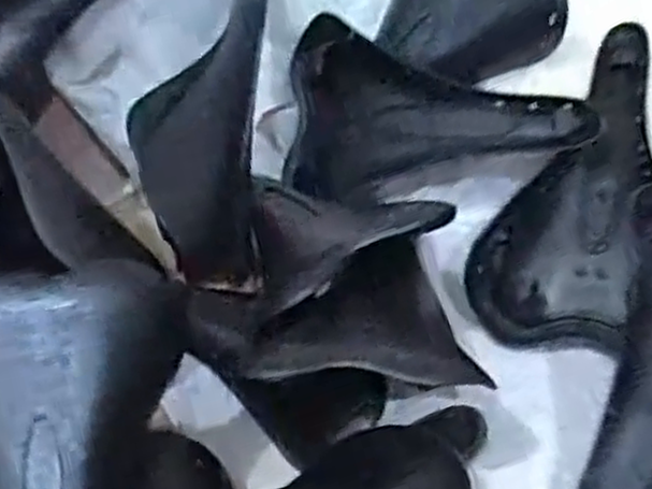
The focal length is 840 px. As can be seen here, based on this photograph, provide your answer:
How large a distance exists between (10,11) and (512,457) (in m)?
0.474

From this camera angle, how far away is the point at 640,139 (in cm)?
59.4

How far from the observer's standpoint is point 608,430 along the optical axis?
1.581 feet

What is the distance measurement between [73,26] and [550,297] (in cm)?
41.5

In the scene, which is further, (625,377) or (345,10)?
(345,10)

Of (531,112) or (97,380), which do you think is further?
(531,112)

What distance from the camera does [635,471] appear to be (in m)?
0.485

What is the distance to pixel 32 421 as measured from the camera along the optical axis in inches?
17.43

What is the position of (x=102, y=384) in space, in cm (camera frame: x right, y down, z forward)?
(-12.0, 7.5, 45.9)

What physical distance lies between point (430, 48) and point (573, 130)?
0.132m

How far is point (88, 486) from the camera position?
1.456ft

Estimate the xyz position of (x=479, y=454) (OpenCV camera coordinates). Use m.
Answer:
(0.099, 0.135, 0.533)

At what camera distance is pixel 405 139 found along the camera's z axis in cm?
66.7

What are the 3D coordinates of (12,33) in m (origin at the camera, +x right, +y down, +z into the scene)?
(-0.230, -0.154, 0.645)

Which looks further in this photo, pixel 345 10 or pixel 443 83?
pixel 345 10

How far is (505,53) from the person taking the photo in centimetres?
64.4

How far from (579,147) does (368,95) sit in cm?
17.0

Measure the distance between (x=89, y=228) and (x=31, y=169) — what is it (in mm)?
53

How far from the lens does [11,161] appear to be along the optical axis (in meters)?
0.571

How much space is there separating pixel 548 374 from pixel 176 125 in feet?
1.016

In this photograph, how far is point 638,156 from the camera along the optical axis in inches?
23.32

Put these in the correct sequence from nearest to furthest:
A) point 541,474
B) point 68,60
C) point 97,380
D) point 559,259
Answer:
point 97,380 → point 541,474 → point 559,259 → point 68,60

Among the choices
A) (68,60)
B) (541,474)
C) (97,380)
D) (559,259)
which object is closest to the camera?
(97,380)
